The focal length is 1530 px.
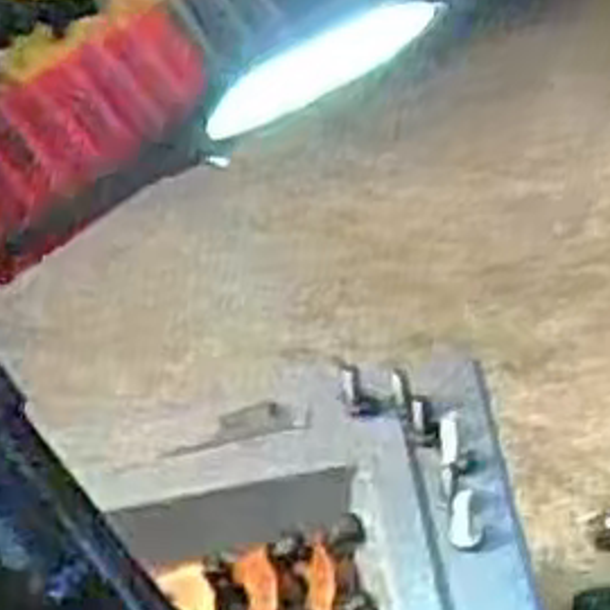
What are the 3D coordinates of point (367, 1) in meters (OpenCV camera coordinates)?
(0.014, -0.069, 0.347)

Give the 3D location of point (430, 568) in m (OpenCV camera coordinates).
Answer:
(0.048, 0.100, 0.577)

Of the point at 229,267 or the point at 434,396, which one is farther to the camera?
the point at 229,267

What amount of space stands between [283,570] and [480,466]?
0.289ft

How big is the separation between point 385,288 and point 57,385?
0.626 ft

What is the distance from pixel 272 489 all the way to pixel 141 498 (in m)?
0.05

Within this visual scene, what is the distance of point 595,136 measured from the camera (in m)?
0.97

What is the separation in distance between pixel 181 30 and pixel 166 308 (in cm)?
53.6

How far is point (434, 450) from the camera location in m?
0.61

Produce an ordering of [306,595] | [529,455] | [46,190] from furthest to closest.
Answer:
[529,455] → [306,595] → [46,190]

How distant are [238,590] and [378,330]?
0.983ft

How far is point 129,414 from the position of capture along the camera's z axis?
0.85 metres

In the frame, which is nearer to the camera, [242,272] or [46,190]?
[46,190]

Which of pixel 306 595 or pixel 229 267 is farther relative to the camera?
pixel 229 267

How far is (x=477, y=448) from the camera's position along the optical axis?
2.019 feet

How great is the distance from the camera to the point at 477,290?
34.45 inches

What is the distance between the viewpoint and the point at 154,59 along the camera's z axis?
1.073ft

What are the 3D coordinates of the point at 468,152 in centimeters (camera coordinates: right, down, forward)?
(10.2, -9.5, 95.0)

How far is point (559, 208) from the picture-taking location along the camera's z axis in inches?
36.14

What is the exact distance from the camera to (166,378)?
2.820 ft

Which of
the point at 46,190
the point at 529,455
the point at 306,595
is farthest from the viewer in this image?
the point at 529,455

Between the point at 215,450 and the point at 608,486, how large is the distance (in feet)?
0.84

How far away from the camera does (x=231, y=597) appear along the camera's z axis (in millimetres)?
603
